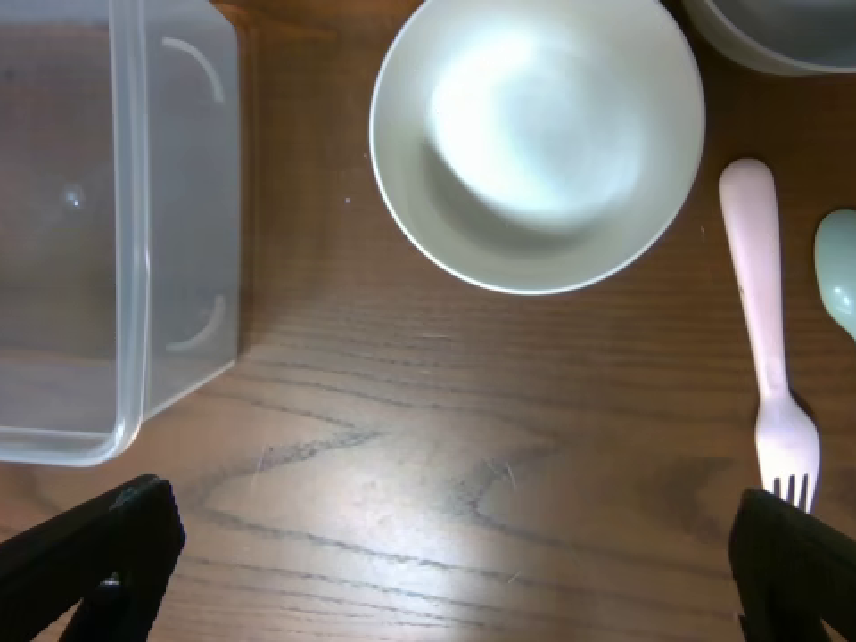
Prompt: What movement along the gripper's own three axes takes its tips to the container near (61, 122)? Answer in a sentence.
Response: Your fingertips get to the container near (61, 122) if you move the hand 185 mm to the left, 43 mm up and 215 mm forward.

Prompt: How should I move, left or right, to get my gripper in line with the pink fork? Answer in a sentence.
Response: Compared with the jaws, the pink fork is off to the right.

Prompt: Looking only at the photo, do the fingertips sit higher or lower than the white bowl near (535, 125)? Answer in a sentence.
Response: In the photo, the fingertips appear lower than the white bowl near (535, 125).

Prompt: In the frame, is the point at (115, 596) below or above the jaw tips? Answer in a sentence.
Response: The point at (115, 596) appears below the jaw tips in the frame.

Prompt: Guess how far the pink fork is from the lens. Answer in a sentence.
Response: Measured from the camera, the pink fork is 249 mm away.

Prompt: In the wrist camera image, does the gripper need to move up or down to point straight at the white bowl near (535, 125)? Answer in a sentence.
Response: From the wrist cam's viewpoint, getting the tool on the white bowl near (535, 125) means going up.

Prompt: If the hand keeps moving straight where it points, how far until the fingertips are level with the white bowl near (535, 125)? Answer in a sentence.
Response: The remaining forward travel before the fingers are even with the white bowl near (535, 125) is 190 mm.

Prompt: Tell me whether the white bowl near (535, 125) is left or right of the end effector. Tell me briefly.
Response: The white bowl near (535, 125) lies to the gripper's right.

